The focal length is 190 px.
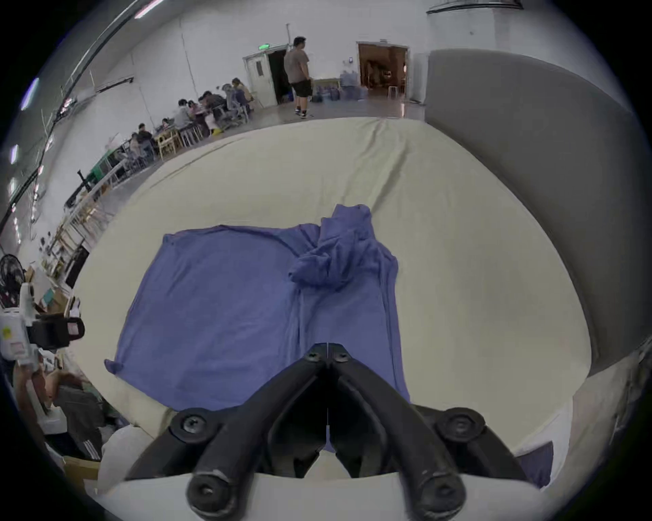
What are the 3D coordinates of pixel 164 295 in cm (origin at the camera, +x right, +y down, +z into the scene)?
(-34.5, 7.5, 31.5)

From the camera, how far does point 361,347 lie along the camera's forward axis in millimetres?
233

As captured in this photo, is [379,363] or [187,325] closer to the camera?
[379,363]

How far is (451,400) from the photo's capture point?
176 millimetres

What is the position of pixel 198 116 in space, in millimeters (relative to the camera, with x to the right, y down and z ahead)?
(-3020, -3419, 3050)

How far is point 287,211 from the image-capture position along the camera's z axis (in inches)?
16.74

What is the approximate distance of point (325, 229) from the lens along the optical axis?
34.4cm

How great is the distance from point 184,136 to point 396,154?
204.41 inches

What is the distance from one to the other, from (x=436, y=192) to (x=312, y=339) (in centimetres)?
45.6

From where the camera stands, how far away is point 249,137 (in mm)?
914

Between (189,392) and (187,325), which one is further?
(187,325)

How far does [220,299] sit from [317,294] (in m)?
0.171

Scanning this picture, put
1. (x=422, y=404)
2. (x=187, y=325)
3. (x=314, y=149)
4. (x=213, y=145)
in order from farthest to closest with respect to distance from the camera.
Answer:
(x=213, y=145)
(x=314, y=149)
(x=187, y=325)
(x=422, y=404)

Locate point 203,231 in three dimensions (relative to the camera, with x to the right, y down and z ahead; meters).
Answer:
(-0.304, -0.072, 0.417)

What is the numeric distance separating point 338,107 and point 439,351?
5.152m

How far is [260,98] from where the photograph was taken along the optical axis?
4692 millimetres

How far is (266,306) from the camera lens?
0.283m

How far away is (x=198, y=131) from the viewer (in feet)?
10.889

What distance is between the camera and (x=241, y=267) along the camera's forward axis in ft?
1.100

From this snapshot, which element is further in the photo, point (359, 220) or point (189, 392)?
point (359, 220)

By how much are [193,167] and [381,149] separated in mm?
898

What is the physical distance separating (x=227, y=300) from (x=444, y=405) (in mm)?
365

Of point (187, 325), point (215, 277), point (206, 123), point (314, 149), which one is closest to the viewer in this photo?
point (187, 325)
